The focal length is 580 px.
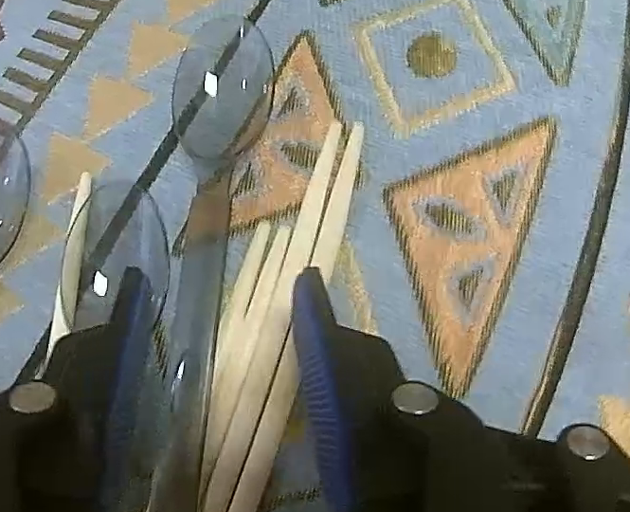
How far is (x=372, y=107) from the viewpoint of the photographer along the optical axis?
177 mm

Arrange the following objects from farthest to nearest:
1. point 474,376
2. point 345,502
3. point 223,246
point 223,246
point 474,376
point 345,502

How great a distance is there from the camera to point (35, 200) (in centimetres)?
18.1

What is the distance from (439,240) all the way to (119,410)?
10.2 centimetres

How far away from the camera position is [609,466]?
7.5 cm

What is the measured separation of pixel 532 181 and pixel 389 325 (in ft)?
0.194

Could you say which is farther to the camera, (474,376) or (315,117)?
(315,117)

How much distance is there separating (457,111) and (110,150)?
0.114 m

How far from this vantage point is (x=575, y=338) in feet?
0.477

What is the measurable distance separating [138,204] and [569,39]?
0.508 ft

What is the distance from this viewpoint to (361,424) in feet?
0.283

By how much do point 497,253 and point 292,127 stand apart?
0.074 meters

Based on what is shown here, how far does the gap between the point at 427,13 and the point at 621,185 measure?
0.089 m

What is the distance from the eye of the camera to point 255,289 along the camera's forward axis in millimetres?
160

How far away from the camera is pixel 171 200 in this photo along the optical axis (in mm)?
175

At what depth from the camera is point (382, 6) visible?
0.628 feet

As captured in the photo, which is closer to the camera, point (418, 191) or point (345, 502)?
point (345, 502)

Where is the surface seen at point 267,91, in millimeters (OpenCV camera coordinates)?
(-15, -54, 184)

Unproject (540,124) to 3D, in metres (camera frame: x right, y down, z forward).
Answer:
(0.071, -0.038, 0.168)

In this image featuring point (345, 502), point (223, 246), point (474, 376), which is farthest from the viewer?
point (223, 246)

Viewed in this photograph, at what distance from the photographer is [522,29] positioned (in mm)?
181

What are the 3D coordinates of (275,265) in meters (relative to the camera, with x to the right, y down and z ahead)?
(-0.011, 0.003, 0.162)

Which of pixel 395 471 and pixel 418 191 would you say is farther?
pixel 418 191
